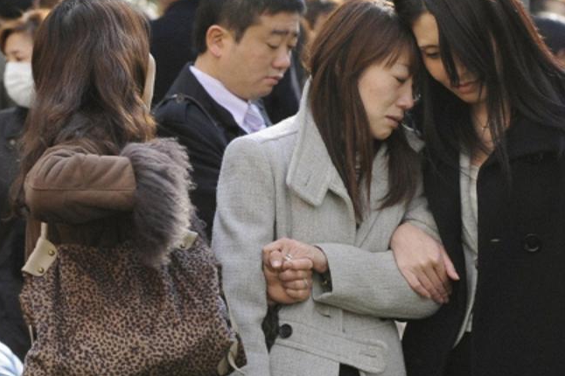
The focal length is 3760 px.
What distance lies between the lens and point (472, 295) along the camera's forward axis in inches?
326

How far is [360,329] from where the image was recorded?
27.3 feet

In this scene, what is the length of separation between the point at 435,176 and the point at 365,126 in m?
0.19

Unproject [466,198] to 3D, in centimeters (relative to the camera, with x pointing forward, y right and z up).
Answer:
(831, 41, -2)

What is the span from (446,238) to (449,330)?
0.20 meters

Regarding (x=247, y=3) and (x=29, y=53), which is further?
(x=29, y=53)

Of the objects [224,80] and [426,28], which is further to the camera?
[224,80]

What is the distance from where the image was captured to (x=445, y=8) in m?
8.04

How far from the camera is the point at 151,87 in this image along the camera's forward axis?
27.8 ft

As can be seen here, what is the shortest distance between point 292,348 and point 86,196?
908 mm

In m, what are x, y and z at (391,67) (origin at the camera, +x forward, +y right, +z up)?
(8.21, 0.24, 0.26)

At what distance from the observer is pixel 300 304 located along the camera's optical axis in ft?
27.1

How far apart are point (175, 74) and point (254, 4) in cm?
380

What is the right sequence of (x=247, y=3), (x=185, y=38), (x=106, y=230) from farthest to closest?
(x=185, y=38) → (x=247, y=3) → (x=106, y=230)

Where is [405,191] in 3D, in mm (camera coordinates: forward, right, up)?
(8380, 274, -7)

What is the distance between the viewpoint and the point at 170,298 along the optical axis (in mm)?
7837

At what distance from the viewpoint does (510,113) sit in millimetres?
8182

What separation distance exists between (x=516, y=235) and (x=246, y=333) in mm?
623

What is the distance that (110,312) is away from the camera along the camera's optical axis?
7808 mm

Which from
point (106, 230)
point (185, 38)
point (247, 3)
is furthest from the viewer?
point (185, 38)

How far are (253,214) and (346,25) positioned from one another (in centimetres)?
47

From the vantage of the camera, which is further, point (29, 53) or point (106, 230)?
point (29, 53)

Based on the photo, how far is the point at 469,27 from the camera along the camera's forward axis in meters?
8.02
